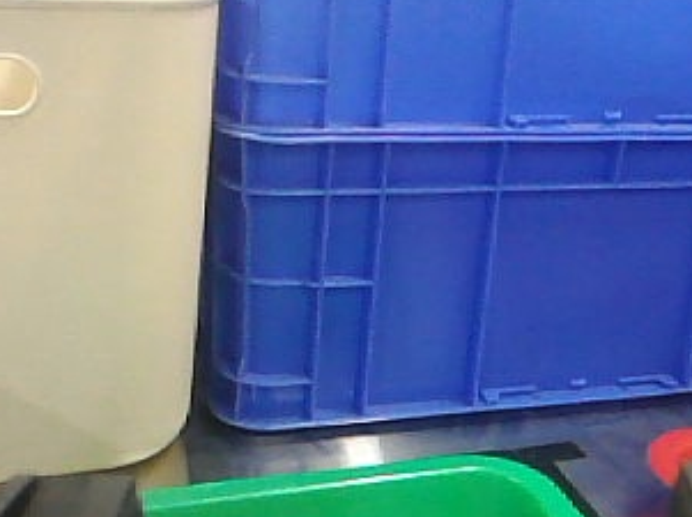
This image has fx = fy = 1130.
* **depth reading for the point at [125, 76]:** 479 millimetres
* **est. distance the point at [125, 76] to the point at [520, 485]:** 251 millimetres
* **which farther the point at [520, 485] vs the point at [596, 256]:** the point at [596, 256]
